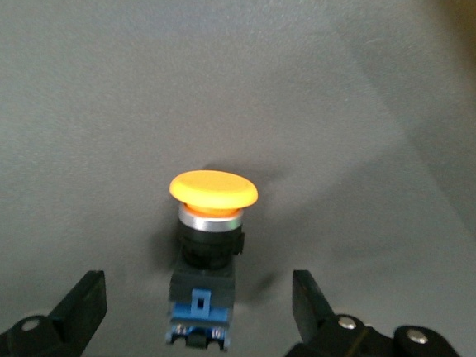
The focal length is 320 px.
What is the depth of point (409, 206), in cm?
16.8
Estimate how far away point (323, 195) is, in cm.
16.9
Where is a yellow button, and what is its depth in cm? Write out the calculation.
Position in the image: (212, 192)
Opposite edges: (169, 190), (257, 195)
Apparent size = sqrt((257 - 169)**2 + (195 - 190)**2) = 88 px
Physical size ~ 4.0 cm
Depth = focal length * physical size / apparent size = 320 * 4.0 / 88 = 14.5 cm
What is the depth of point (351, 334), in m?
0.098
